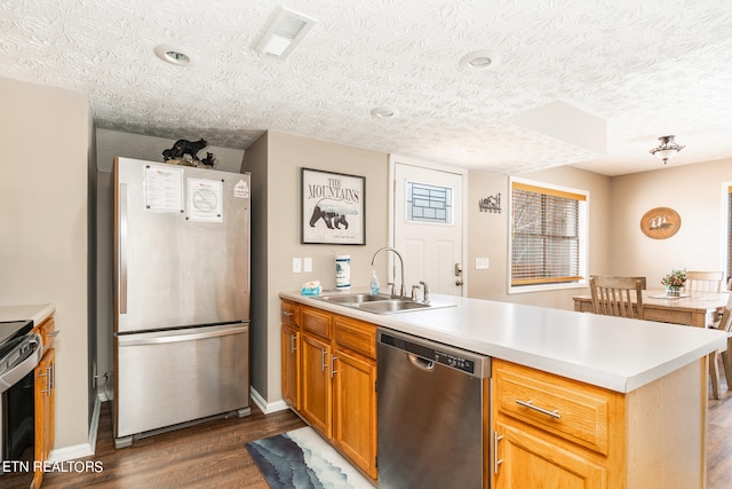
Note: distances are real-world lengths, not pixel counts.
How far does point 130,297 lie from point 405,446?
184 cm

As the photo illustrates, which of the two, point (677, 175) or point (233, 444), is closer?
point (233, 444)

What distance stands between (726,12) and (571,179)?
3.93 metres

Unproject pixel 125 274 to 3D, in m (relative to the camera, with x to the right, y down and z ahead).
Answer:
(-1.47, 0.18, 2.33)

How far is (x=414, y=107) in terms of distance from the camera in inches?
96.3

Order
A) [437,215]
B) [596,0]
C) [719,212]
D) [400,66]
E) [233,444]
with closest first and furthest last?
[596,0], [400,66], [233,444], [437,215], [719,212]

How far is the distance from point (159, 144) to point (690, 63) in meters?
3.60

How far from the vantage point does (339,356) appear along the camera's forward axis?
2.16 m

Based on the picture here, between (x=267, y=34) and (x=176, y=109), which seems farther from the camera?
(x=176, y=109)

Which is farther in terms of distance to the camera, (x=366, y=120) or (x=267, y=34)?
(x=366, y=120)

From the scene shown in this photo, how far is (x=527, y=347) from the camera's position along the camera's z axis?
1.22 metres

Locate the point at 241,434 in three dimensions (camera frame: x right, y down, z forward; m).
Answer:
(-0.82, 1.25, 2.51)

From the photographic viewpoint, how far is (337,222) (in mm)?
3203

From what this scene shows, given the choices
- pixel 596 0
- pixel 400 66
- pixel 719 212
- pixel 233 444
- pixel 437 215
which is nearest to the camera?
pixel 596 0

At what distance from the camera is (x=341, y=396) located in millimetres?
2121

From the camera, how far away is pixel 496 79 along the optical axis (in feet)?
6.75

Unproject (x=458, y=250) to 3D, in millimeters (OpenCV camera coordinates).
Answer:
(976, 61, 4043)

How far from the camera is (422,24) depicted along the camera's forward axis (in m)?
1.55

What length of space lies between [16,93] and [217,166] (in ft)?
4.86

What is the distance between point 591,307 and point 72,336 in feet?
13.3

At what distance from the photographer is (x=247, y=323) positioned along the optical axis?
2.76m

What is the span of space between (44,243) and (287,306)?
1.48m

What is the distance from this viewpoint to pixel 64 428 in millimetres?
2205
